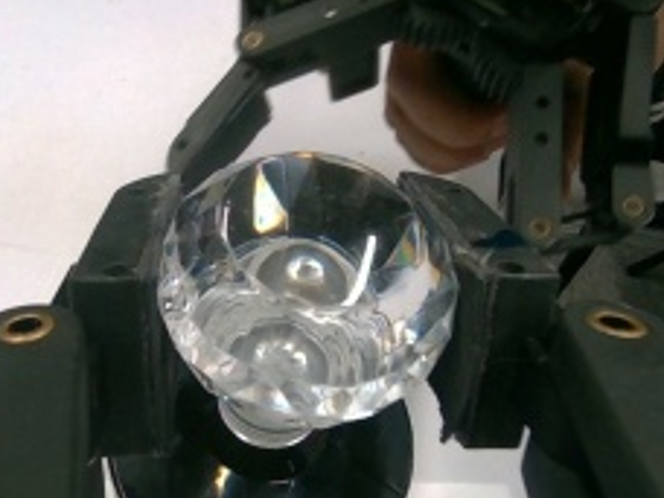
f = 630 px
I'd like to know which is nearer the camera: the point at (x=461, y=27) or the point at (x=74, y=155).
The point at (x=461, y=27)
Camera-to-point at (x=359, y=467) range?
~9.6 cm
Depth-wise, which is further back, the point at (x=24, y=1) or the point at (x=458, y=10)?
The point at (x=24, y=1)
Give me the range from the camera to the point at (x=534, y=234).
~16.2 cm
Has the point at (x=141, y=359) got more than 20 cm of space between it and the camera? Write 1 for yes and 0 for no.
0
